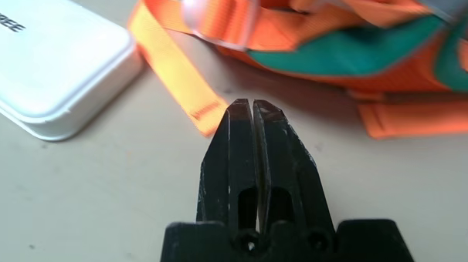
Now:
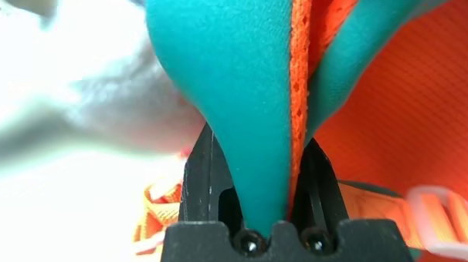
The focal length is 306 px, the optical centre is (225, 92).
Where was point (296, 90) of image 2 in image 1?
moved
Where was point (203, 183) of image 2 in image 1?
on the gripper
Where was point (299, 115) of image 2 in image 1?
moved
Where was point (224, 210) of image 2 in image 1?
on the gripper
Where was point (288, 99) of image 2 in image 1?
moved
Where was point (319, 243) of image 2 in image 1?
on the gripper
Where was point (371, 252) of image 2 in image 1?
on the gripper
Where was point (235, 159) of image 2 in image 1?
moved
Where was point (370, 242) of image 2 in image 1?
on the gripper
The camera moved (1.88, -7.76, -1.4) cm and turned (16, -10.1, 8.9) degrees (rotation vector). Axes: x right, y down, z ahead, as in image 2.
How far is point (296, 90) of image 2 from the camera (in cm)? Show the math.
In image 1: it moved, so can't triangulate
Estimated depth ≈ 7.1 cm
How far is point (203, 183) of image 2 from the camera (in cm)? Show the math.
In image 1: it moves with the camera, so can't triangulate
Estimated depth ≈ 8.5 cm
